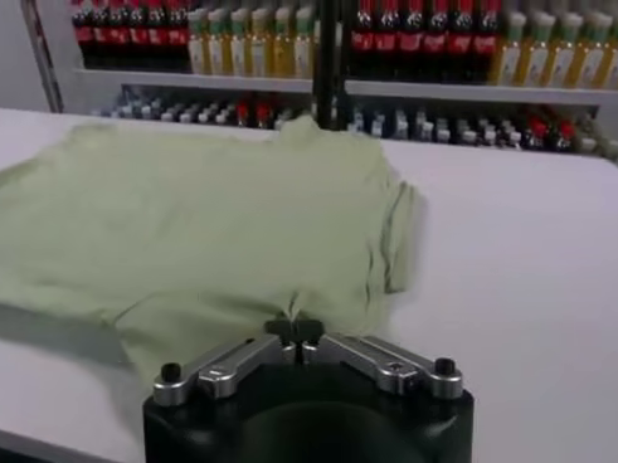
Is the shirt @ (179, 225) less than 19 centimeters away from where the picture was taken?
nope

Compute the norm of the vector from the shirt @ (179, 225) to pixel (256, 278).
about 13.0 centimeters

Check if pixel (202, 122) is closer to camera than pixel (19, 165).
nope

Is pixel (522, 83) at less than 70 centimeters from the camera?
nope

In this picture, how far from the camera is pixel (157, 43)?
about 139.4 centimeters

